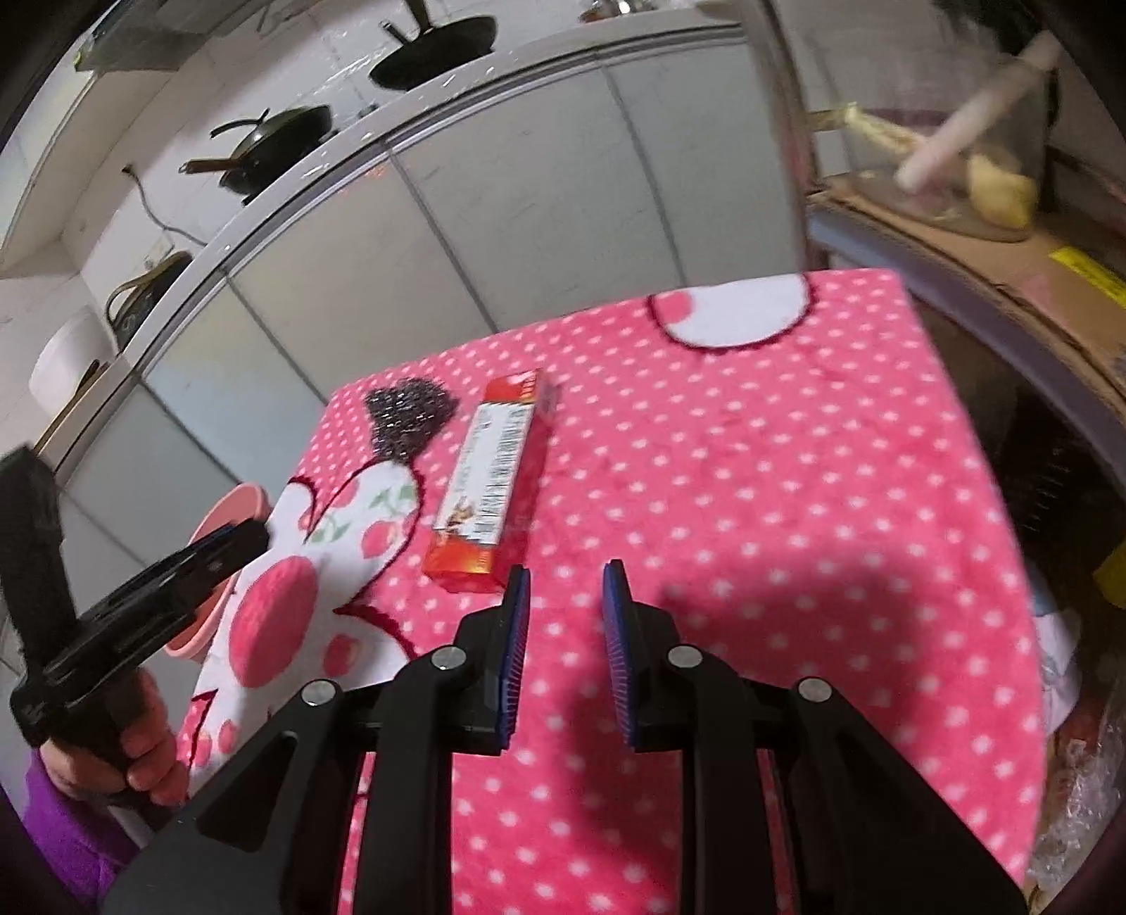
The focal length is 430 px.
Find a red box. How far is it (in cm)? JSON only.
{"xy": [483, 522], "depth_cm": 19.9}
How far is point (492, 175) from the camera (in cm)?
61.6
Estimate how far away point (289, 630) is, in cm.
23.4
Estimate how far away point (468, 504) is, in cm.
21.1
